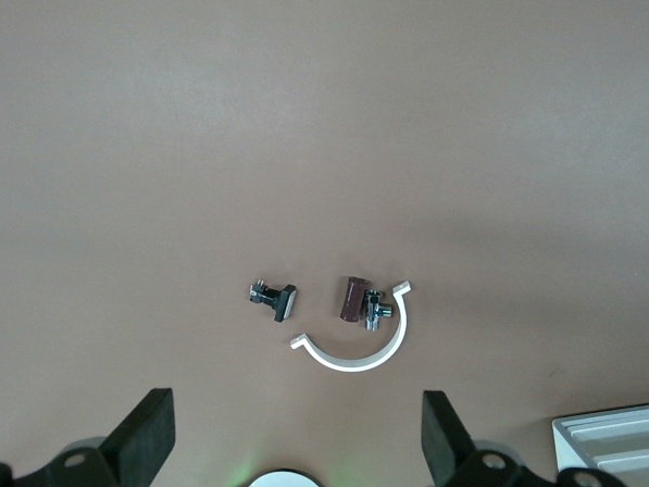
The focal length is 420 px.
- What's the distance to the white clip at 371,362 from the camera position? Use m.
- about 0.632 m
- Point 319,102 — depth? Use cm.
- about 57.5 cm
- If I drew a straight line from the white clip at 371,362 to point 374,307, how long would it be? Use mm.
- about 89 mm
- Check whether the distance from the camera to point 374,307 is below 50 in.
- yes
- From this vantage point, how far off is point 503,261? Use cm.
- about 60.6 cm
